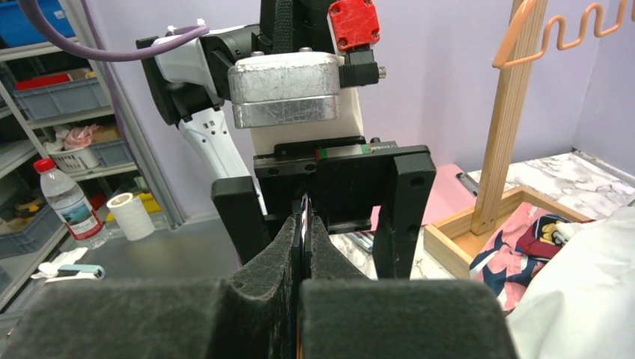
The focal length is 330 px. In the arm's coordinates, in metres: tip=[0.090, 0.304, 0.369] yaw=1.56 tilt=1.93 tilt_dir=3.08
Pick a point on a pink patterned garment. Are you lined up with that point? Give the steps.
Pink patterned garment: at (503, 268)
Spot straight below the gripper: (308, 222)
Offset right in the image ≈ 0.218 m
Offset up in the image ≈ 0.198 m, ignoring height (the point only appears below the landing spot because of the viewpoint)
Image right, in the arm's axes = (cos(yaw), sin(yaw)) = (cos(1.56), sin(1.56)) = (0.011, 1.000)
Image up, in the arm's axes = (-sin(yaw), cos(yaw)) = (-1.000, 0.011)
Move = offset right × image right + offset up × image up = 0.218 × (0.011, 1.000) + 0.198 × (-1.000, 0.011) = (-0.196, 0.220) m
Target = tip + move = (0.090, 0.304) + (-0.196, 0.220) = (-0.106, 0.524) m
Length of the move = √((-0.196)² + 0.220²) = 0.295 m
Lined up (within 0.02 m)? 0.295 ≥ 0.02, so no
